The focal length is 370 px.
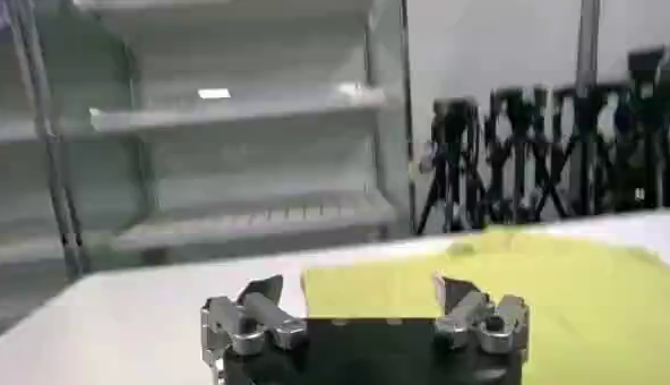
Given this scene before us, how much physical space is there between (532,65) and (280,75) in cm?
118.7

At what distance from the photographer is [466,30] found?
5.453 ft

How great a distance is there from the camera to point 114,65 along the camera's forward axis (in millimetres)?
1348

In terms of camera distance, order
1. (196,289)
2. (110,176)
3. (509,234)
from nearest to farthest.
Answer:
(196,289) < (509,234) < (110,176)

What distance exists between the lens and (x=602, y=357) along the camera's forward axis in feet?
1.047

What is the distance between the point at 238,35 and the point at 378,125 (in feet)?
2.080

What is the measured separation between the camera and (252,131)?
58.28 inches

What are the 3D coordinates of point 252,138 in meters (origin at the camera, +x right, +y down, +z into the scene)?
(-0.325, -0.213, 1.485)

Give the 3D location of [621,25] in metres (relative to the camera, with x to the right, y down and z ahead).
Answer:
(1.353, -0.786, 1.737)

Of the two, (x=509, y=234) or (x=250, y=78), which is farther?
(x=250, y=78)

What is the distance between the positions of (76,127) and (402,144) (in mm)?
949

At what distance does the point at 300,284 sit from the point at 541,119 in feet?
4.264

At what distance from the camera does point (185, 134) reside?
1.453 meters

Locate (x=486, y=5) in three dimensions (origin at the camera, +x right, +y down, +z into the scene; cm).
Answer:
(67.4, -83.4, 164.8)

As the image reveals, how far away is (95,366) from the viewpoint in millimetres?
378

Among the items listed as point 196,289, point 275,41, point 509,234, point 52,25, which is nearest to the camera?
point 196,289

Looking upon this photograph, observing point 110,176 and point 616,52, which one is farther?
point 616,52

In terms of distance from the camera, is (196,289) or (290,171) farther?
(290,171)

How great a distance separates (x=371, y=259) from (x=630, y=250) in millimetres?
349

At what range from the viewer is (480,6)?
1645mm

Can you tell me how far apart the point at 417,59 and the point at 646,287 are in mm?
1425

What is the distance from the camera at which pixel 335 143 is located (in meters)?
1.521

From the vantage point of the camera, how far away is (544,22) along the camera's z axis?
1704 mm
